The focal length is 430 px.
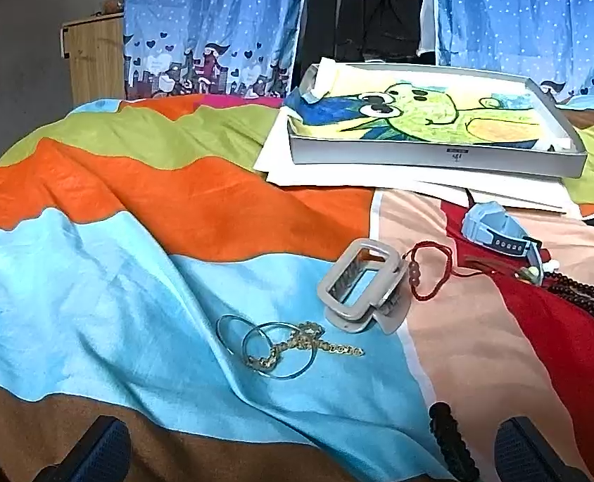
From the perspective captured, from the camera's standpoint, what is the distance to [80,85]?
61.91 inches

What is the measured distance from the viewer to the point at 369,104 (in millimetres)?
583

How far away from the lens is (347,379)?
24.2 cm

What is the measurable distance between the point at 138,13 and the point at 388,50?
0.82 meters

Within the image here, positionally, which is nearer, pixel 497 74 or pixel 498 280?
pixel 498 280

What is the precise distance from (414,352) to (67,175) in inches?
15.36

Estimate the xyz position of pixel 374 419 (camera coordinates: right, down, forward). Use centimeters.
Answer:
(4.2, 9.5, 21.5)

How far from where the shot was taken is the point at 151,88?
4.408 feet

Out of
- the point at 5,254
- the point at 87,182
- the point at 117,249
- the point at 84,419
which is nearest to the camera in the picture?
the point at 84,419

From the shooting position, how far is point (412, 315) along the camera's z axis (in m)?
0.29

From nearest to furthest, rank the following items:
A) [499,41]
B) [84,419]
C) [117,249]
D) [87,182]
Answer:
[84,419], [117,249], [87,182], [499,41]

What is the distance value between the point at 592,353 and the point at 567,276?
0.14 metres

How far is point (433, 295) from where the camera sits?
0.30 metres

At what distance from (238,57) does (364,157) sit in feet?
3.20

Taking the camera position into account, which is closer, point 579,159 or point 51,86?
point 579,159

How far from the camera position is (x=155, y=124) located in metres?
0.60

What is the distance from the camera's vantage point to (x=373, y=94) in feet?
1.99

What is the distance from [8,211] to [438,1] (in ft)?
3.92

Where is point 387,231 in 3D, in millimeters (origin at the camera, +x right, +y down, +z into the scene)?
(86, -10, 406)

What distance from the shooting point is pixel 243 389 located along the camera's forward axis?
222mm

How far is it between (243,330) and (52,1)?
2.69m

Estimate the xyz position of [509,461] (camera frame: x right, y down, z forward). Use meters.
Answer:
(0.054, 0.054, 0.089)

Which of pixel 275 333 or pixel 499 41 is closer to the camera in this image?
pixel 275 333
